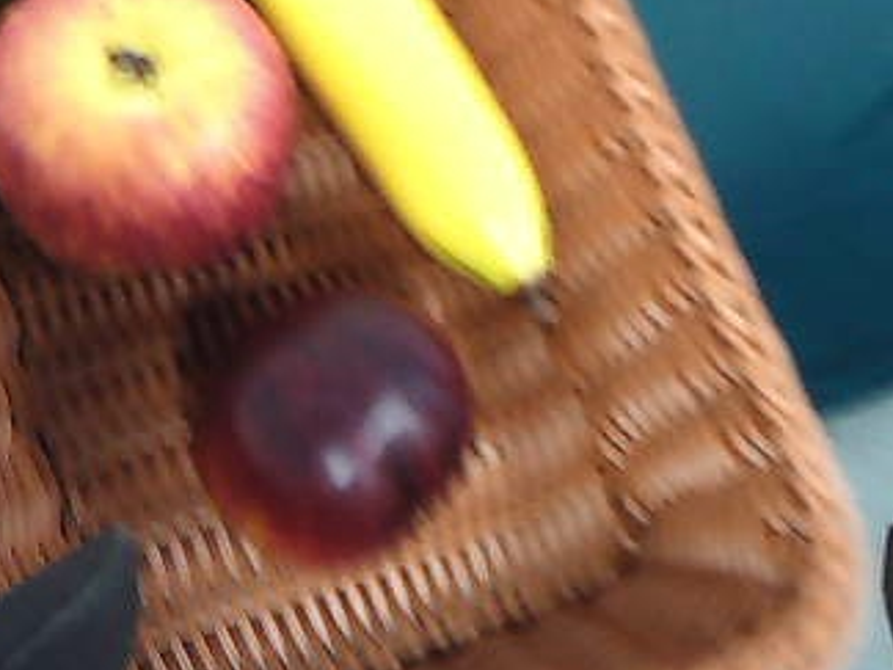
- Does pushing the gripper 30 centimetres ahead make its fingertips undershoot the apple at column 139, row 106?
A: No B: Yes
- A
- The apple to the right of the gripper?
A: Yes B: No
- B
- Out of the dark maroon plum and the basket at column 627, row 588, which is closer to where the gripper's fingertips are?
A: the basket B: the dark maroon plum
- B
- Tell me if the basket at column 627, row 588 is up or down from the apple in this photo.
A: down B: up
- A
